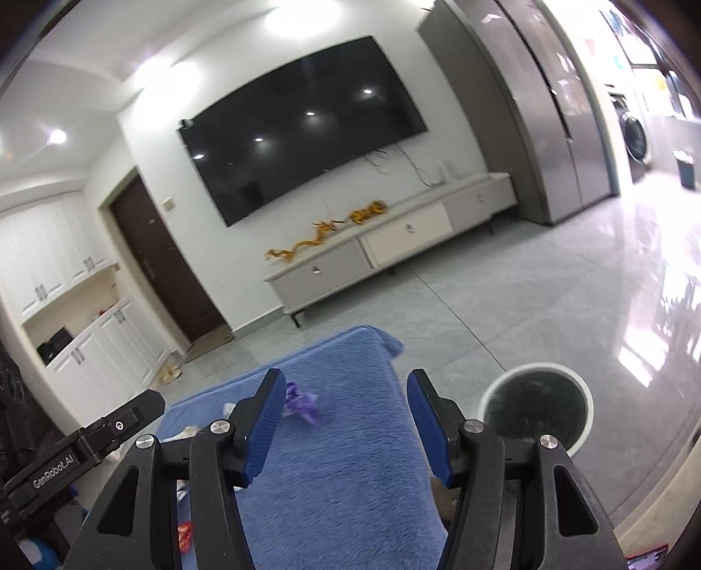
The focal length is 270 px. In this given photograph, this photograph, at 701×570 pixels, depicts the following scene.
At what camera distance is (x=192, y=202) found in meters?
1.643

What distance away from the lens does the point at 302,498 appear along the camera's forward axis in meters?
0.267

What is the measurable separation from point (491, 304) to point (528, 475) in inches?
48.51

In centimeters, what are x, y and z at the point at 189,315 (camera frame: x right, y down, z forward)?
(-174.0, 11.2, 263.4)

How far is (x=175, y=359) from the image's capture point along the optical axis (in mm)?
2526

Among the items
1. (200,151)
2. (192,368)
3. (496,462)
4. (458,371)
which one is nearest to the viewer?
(496,462)

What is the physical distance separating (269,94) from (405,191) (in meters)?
1.187

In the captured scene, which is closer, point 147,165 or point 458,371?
point 458,371

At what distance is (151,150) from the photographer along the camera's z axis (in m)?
1.409

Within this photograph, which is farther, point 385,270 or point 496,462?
point 385,270

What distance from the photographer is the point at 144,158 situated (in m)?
1.425

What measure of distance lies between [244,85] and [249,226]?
41.64 inches

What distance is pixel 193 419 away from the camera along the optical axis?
1.693ft

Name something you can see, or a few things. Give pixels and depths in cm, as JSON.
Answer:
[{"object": "purple wrapper", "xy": [302, 406], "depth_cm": 37.7}, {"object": "blue table", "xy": [351, 482], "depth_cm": 26.5}, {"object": "white-rimmed trash bin", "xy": [537, 406], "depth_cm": 49.4}]

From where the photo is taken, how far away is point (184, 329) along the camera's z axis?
2705mm

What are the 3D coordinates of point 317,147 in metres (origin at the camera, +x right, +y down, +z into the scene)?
(-0.190, -1.036, 1.535)

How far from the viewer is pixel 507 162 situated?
4.699ft

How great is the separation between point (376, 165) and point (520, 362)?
4.980 feet
